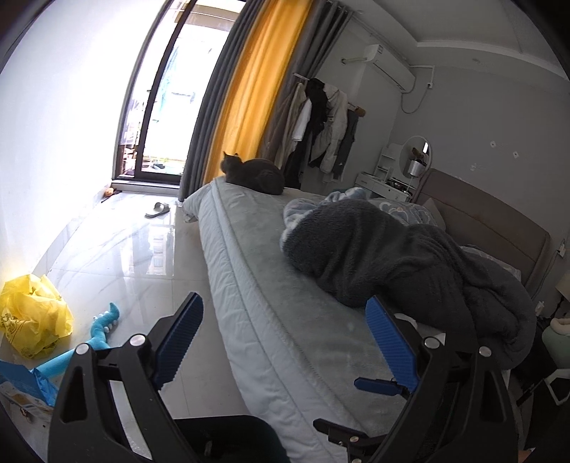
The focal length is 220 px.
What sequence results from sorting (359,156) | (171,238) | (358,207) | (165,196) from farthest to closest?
(359,156)
(165,196)
(171,238)
(358,207)

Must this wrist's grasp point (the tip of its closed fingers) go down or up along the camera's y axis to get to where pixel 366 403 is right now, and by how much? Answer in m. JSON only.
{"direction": "down", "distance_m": 0.189}

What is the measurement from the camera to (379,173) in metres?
2.529

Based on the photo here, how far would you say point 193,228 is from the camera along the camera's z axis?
142.5cm

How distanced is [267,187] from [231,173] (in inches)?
7.96

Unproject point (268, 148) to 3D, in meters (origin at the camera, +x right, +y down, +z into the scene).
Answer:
(-0.120, -0.717, 1.687)

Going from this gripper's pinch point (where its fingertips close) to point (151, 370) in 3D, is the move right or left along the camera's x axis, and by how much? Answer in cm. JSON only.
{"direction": "left", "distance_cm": 4.7}

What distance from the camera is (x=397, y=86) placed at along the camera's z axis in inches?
81.01

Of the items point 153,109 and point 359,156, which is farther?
point 359,156

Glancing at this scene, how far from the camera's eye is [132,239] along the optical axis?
1071mm

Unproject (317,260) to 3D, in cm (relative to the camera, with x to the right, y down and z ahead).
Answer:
(7.0, 5.0, 44.2)

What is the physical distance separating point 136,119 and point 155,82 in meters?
0.390

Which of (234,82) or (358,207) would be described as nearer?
(358,207)

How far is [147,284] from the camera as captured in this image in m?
0.834

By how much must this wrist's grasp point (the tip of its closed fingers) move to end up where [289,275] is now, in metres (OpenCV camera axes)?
(0.012, 0.050, 0.342)

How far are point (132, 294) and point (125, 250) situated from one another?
35.3 centimetres

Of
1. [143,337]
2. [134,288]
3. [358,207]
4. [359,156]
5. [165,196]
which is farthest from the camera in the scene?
[359,156]

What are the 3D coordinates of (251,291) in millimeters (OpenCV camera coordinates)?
(-68, 116, 448)

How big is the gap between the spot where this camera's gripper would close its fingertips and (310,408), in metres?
0.235

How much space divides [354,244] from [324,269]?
82 millimetres

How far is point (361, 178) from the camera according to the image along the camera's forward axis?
2504 millimetres

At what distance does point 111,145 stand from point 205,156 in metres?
0.918

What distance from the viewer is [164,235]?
122.6 centimetres

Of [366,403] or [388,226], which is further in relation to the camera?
[388,226]

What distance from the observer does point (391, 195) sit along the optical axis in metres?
2.120

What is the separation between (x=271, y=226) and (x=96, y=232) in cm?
116.5

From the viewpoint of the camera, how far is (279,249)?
21.90 inches
